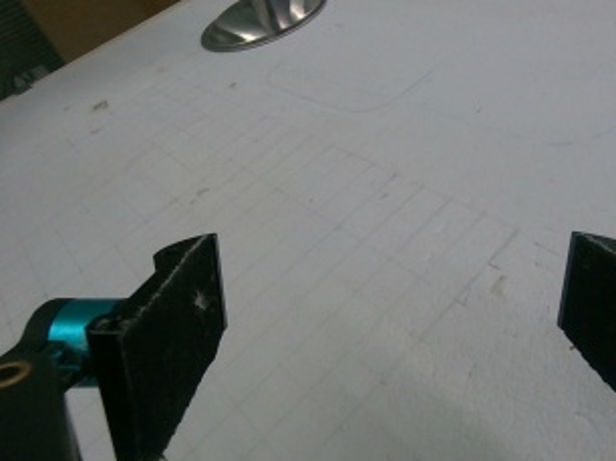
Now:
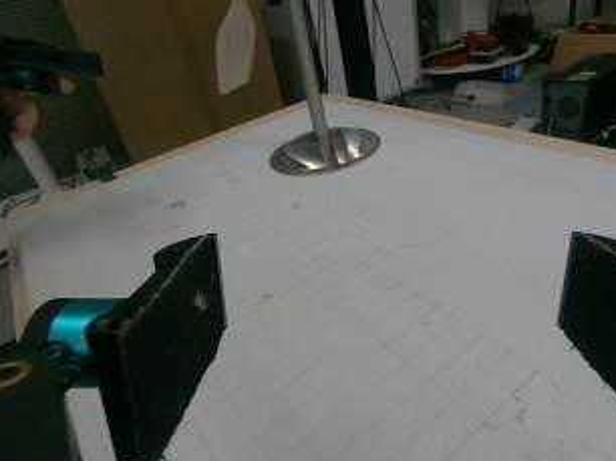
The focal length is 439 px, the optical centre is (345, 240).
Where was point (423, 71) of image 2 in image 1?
out of view
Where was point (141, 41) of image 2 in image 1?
out of view
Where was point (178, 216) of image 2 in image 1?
[100, 119]
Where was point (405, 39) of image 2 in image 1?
out of view
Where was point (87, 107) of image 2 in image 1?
[12, 22]
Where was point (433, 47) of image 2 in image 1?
out of view
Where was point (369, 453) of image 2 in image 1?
[322, 352]
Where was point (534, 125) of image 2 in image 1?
out of view
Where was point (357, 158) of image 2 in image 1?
[301, 19]
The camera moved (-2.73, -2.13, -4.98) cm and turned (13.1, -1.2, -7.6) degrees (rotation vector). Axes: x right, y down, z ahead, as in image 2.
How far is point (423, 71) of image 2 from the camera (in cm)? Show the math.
Same point in image 1: out of view, so can't triangulate
Depth ≈ 283.7 cm
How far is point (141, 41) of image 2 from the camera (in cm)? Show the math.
Same point in image 1: out of view, so can't triangulate
Depth ≈ 180.1 cm
